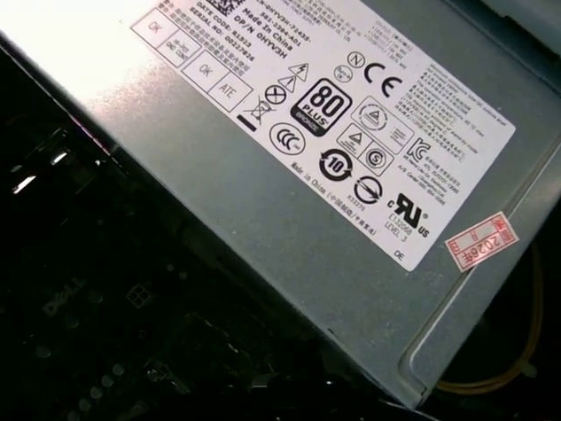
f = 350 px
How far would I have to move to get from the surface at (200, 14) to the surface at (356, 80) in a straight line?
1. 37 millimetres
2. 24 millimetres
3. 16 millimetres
1
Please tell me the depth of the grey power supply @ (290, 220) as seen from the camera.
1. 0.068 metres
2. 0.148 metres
1
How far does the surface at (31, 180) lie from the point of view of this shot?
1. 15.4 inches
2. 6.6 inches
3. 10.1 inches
2
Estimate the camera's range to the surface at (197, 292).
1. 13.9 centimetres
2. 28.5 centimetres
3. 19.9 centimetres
3
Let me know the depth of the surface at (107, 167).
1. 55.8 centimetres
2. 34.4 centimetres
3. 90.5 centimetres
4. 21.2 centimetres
4
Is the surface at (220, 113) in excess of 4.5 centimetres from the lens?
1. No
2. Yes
2
